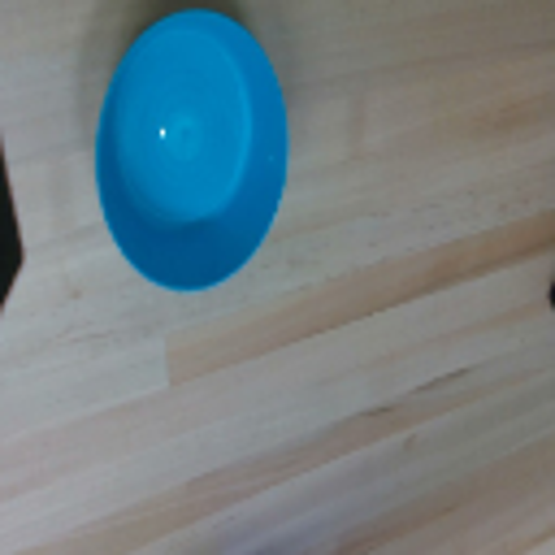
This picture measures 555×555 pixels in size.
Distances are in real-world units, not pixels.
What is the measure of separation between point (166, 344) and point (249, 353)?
0.07 m

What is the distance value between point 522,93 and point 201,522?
0.38 m

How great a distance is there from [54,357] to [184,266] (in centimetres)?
10.5

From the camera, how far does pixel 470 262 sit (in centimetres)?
47.2

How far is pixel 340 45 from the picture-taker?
1.205ft

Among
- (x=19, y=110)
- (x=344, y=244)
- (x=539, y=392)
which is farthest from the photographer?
(x=539, y=392)

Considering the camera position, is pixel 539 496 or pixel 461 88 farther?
pixel 539 496

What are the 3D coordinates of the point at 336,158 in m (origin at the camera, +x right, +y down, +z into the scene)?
(0.042, -0.065, 0.394)

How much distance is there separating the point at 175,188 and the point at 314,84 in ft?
0.36

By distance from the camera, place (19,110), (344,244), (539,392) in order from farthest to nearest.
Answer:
(539,392) > (344,244) > (19,110)

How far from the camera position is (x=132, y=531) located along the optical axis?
442 mm

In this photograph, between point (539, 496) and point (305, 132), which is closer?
point (305, 132)

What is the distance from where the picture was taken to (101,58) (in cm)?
32.0

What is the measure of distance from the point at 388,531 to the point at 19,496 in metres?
0.35

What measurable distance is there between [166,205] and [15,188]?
0.298 ft

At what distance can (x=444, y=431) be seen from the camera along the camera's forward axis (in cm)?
53.5

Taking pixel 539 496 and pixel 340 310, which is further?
pixel 539 496

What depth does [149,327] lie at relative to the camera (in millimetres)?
388

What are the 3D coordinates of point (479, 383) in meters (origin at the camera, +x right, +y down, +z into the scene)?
(0.197, 0.079, 0.529)

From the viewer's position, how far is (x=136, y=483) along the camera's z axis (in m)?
0.43

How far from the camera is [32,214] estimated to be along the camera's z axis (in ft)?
1.10

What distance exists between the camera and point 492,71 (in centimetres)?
41.5

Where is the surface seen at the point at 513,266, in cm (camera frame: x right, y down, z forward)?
(21.4, -0.6, 49.2)
